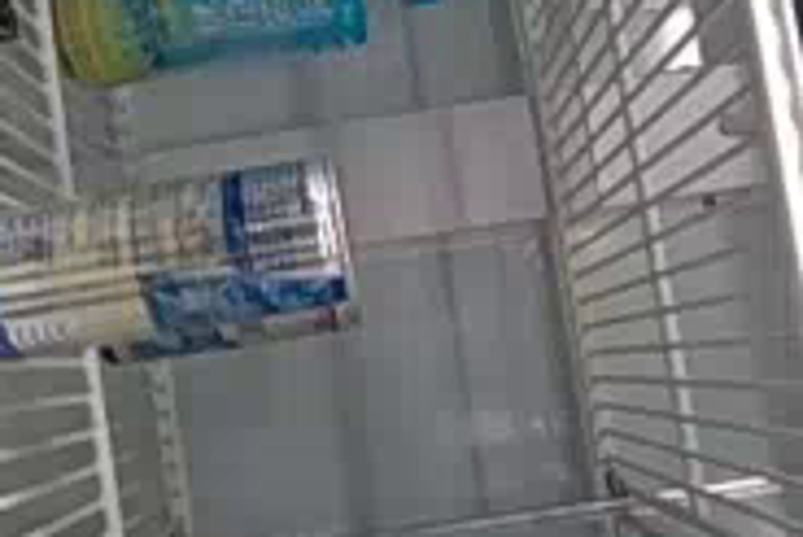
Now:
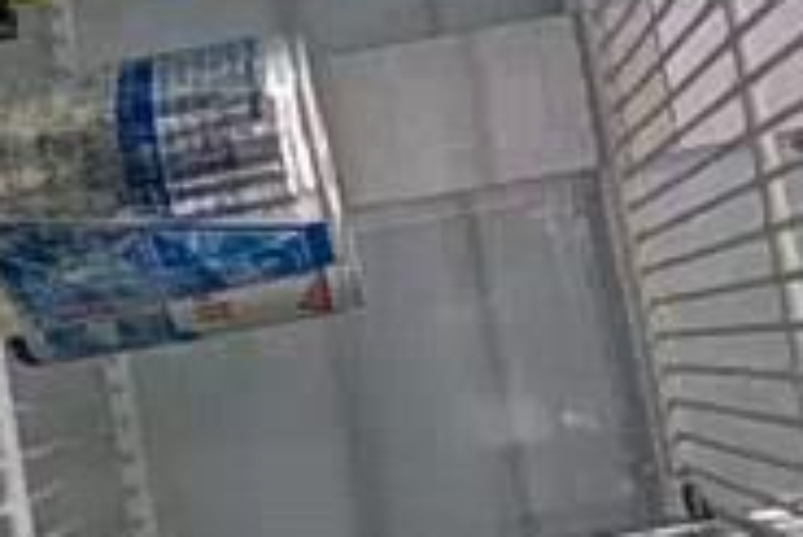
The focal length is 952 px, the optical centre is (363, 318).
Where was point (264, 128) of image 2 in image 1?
[308, 219]
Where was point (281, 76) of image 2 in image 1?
[319, 186]
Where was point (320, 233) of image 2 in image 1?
[340, 282]
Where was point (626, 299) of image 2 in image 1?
[566, 321]
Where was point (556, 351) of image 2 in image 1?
[510, 363]
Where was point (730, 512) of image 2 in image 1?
[639, 490]
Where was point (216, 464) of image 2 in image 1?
[236, 448]
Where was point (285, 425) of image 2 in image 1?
[293, 418]
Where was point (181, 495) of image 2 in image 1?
[208, 472]
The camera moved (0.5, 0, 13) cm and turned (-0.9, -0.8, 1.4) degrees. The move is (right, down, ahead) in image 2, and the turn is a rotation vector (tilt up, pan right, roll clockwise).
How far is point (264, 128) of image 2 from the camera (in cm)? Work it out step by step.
Same point in image 1: (308, 219)
Lens distortion: small
Corrected for the turn = (308, 219) rotated by (0.9, 0.8, -1.4) degrees = (319, 205)
Shift in y = 205 - 128 = 77 px
Pixels from centre = 205 - 318 = -113 px
Depth = (focal length · move down - pixels from centre · move ahead) / shift = (952 · 0 - (-113) · 13) / 77 = (0 - (-1469)) / 77 = 1469 / 77 = 19.1 cm
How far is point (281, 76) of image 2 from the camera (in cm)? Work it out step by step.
Same point in image 1: (319, 186)
Lens distortion: small
Corrected for the turn = (319, 186) rotated by (0.9, 0.8, -1.4) degrees = (329, 172)
Shift in y = 172 - 76 = 96 px
Pixels from centre = 172 - 318 = -146 px
Depth = (focal length · move down - pixels from centre · move ahead) / shift = (952 · 0 - (-146) · 13) / 96 = (0 - (-1898)) / 96 = 1898 / 96 = 19.8 cm
